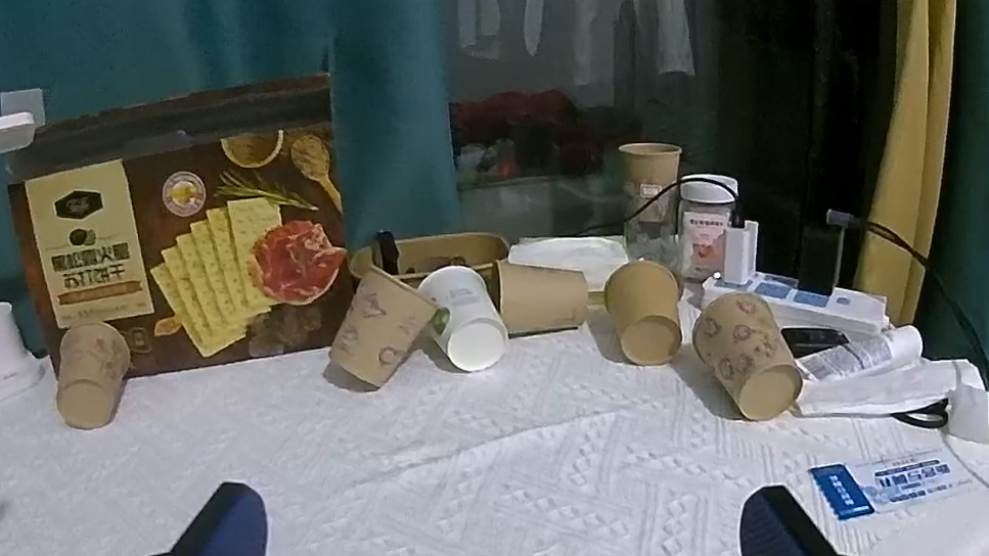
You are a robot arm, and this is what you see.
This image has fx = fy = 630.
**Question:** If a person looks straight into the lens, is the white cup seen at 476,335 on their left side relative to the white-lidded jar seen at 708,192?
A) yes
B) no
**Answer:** B

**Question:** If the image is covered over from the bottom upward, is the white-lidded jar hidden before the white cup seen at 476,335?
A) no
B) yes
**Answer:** A

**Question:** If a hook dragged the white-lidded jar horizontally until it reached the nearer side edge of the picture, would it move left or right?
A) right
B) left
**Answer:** A

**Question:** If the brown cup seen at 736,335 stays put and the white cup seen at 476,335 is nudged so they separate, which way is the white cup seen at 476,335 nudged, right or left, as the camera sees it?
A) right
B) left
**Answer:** B

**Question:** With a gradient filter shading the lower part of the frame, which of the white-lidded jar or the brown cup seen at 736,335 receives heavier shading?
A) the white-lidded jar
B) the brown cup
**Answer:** B

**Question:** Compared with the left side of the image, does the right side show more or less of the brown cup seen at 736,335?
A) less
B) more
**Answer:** B

